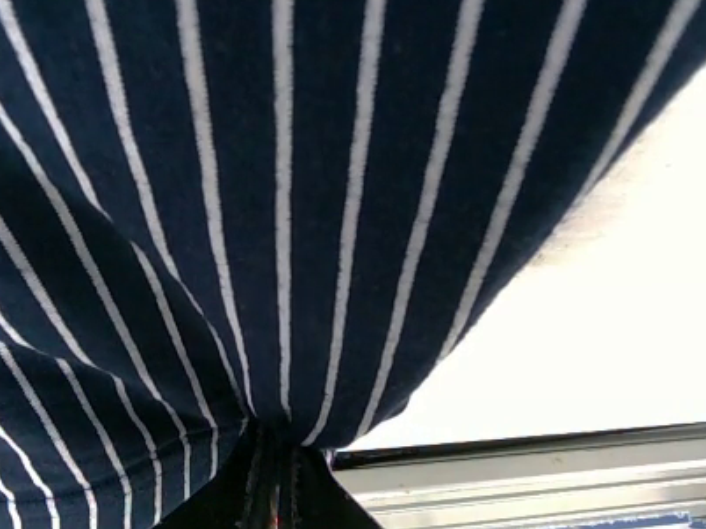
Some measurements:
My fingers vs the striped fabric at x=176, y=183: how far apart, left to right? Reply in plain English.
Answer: 11 mm left or so.
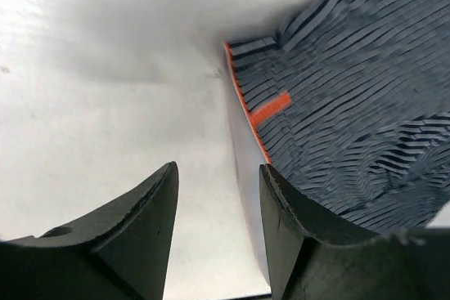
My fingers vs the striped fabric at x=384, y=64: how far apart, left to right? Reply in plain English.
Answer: 110 mm right or so.
